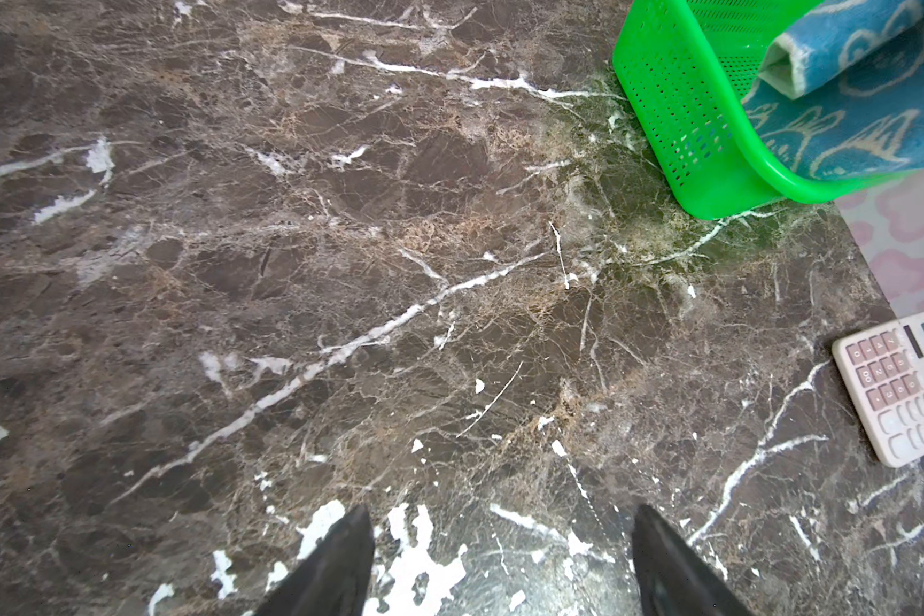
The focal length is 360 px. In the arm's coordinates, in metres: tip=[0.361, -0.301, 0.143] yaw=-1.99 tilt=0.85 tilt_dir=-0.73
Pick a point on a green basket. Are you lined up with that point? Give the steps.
Green basket: pixel (689, 52)
Where the gripper would land if lowered straight down: (422, 486)
Offset right in the picture ≈ 0.161 m
Offset up in the picture ≈ 0.277 m
Picture right, in the arm's axes = (cos(yaw), sin(yaw)) = (cos(-1.99), sin(-1.99)) = (-0.407, -0.913)
Picture up, in the arm's axes = (-sin(yaw), cos(yaw)) = (0.913, -0.407)
Move = offset right × picture right + offset up × picture up = 0.161 × (-0.407, -0.913) + 0.277 × (0.913, -0.407) = (0.187, -0.260) m
Goal = tip + move = (0.361, -0.301) + (0.187, -0.260) = (0.548, -0.561) m
Distance to move = √(0.187² + (-0.260)²) = 0.320 m
Lined up (within 0.02 m)? 0.320 ≥ 0.02, so no
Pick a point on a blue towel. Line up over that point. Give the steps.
Blue towel: pixel (914, 101)
Where the gripper would land if lowered straight down: (422, 486)
Offset right in the picture ≈ 0.275 m
Offset up in the picture ≈ 0.214 m
Picture right, in the arm's axes = (cos(yaw), sin(yaw)) = (cos(-1.99), sin(-1.99)) = (-0.407, -0.913)
Picture up, in the arm's axes = (-sin(yaw), cos(yaw)) = (0.913, -0.407)
Move = offset right × picture right + offset up × picture up = 0.275 × (-0.407, -0.913) + 0.214 × (0.913, -0.407) = (0.083, -0.338) m
Goal = tip + move = (0.361, -0.301) + (0.083, -0.338) = (0.444, -0.639) m
Distance to move = √(0.083² + (-0.338)²) = 0.348 m
Lined up before the move (within 0.02 m)? 0.348 ≥ 0.02, so no
